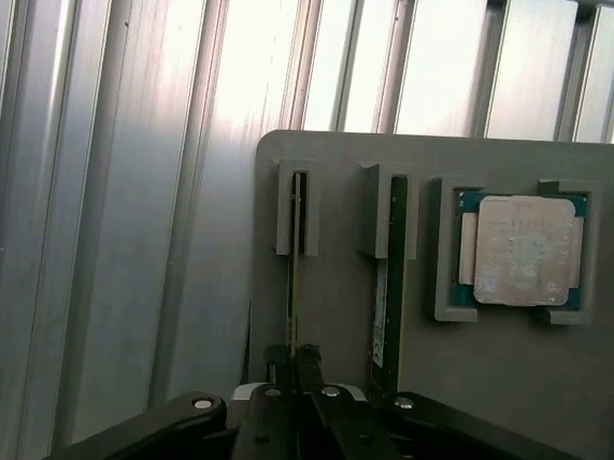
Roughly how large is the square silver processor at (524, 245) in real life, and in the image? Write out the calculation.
Real size ≈ 4.3 cm
Opposite edges: (520, 305), (528, 196)
Apparent size = √((528 − 520)² + (305 − 196)²) = 109 px
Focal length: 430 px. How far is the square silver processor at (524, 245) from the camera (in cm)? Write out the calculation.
Depth = focal length × real size / apparent size = 430 × 4.3 / 109 = 17.0 cm
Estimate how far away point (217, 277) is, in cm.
18.4
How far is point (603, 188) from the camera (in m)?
0.18
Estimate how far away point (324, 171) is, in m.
0.18
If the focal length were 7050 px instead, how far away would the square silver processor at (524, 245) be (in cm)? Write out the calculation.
Depth = focal length × real size / apparent size = 7050 × 4.3 / 109 = 278.1 cm
